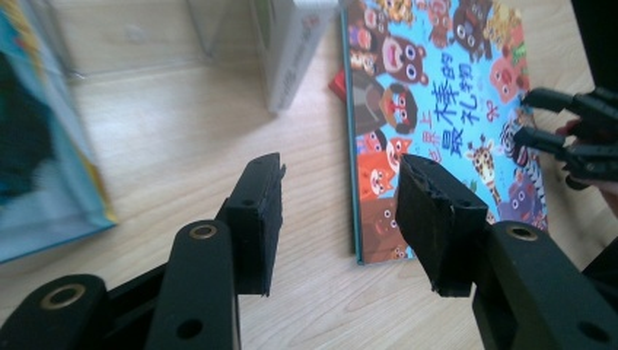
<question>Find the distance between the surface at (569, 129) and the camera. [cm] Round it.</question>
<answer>36</answer>
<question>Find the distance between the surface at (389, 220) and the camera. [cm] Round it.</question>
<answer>25</answer>
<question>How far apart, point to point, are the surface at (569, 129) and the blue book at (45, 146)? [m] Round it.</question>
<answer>0.47</answer>
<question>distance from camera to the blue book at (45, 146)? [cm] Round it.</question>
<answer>14</answer>
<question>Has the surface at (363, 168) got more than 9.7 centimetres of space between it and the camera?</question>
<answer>yes</answer>
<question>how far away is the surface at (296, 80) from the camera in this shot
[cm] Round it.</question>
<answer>17</answer>
